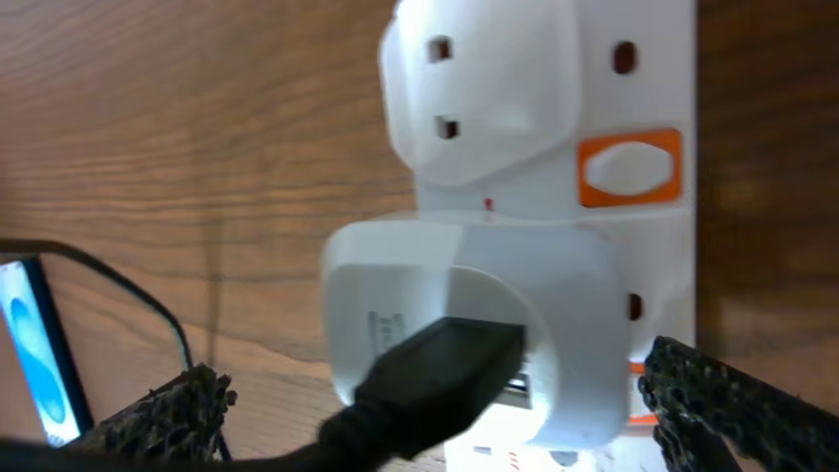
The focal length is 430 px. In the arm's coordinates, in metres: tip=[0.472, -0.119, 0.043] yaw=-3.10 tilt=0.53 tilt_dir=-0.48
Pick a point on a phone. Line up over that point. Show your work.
Phone: at (33, 323)
Spot straight below the gripper: (489, 314)
Error right in the picture ≈ -0.339 m
Error up in the picture ≈ -0.068 m
Picture right, in the arm's axes = (cos(yaw), sin(yaw)) = (cos(-3.10), sin(-3.10)) = (-0.999, -0.042)
Picture up, in the arm's axes = (-sin(yaw), cos(yaw)) = (0.042, -0.999)
Move = error right · picture right + error up · picture up = -0.339 · (-0.999, -0.042) + (-0.068) · (0.042, -0.999) = (0.336, 0.082) m
Target = tip + move = (0.472, -0.119) + (0.336, 0.082) = (0.808, -0.037) m
Distance to move = √(0.336² + 0.082²) = 0.346 m
Already lined up (within 0.02 m)? 0.346 ≥ 0.02, so no
